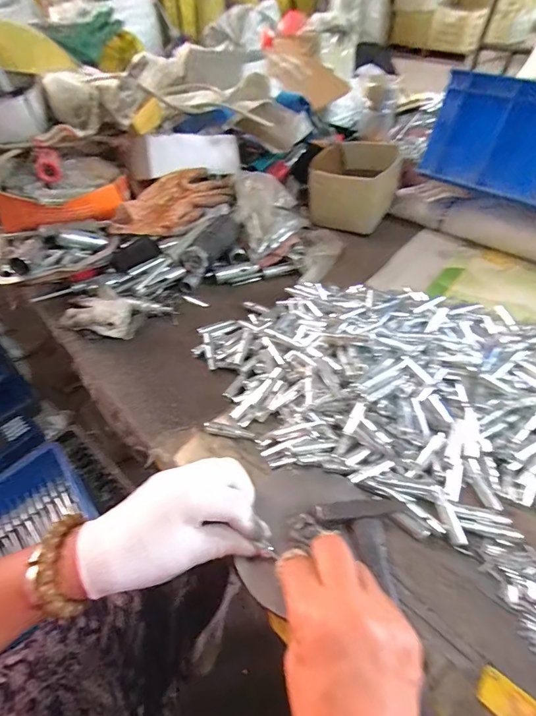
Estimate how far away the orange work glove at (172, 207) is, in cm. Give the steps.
Edges: (110, 230), (229, 178)
Real size: about 20.8 cm
Size in pixels = sqrt((229 - 110)^2 + (230 - 178)^2) = 130 px
Focal length: about 370 px
Distance = focal length * real size / size in pixels = 370 * 20.8 / 130 = 59.2 cm
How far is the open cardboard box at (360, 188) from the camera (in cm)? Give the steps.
Edges: (307, 187), (398, 187)
Real size: about 17.0 cm
Size in pixels = 398 - 307 = 91 px
Distance = focal length * real size / size in pixels = 370 * 17.0 / 91 = 69.1 cm
